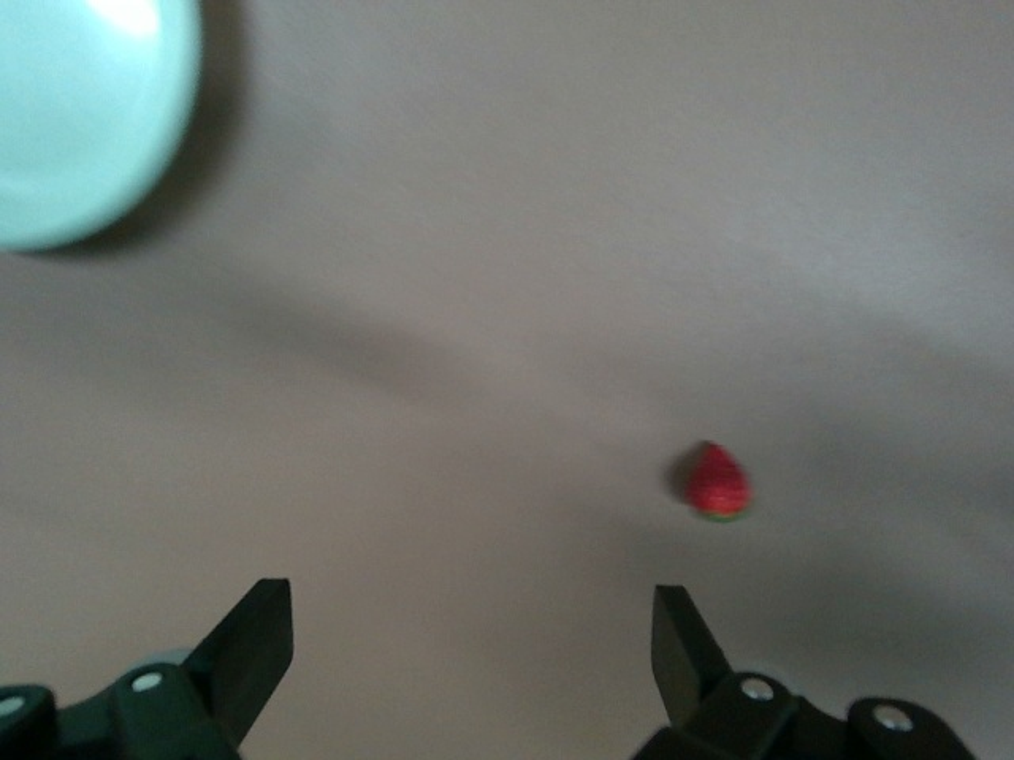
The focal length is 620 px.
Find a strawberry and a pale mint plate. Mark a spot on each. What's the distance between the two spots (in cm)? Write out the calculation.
Strawberry: at (716, 483), depth ~ 30.5 cm
Pale mint plate: at (97, 72), depth ~ 26.7 cm
Difference across the image ~ 34.0 cm
Depth difference = 30.5 - 26.7 = 3.8 cm
Straight-line distance = sqrt(difference across the image**2 + depth difference**2) = sqrt(34.0**2 + 3.8**2) = 34.2 cm
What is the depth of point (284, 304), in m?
0.301
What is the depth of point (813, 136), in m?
0.278
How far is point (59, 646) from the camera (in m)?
0.358
